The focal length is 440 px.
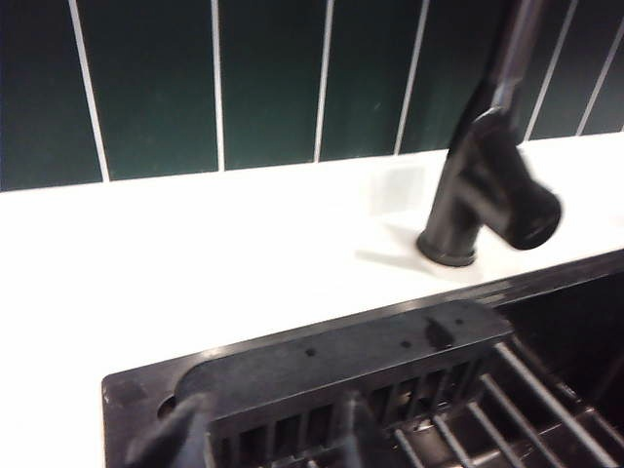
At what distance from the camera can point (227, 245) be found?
34.7 cm

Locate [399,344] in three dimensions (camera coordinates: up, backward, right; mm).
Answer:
(-67, -269, 48)

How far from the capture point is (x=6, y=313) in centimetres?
26.6

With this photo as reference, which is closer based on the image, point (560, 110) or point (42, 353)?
point (42, 353)

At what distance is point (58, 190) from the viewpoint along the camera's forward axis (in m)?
0.29

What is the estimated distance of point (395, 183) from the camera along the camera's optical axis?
38.5 cm

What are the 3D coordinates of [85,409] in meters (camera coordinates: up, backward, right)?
(-0.086, -0.220, -0.116)

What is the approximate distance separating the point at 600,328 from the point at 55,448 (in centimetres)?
42.2

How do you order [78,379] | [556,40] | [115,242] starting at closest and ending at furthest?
[78,379]
[115,242]
[556,40]

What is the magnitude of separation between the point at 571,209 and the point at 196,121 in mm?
383

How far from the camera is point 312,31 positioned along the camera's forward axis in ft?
0.98

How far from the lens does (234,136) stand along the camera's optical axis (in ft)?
1.04

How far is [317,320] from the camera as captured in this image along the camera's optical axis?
289 mm

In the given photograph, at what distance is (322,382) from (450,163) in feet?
0.59

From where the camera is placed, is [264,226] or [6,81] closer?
[6,81]

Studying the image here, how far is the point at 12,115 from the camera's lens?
0.26 m

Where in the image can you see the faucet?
(483,190)

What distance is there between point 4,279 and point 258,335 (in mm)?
172

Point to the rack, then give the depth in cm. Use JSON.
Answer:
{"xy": [390, 375], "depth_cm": 26.0}
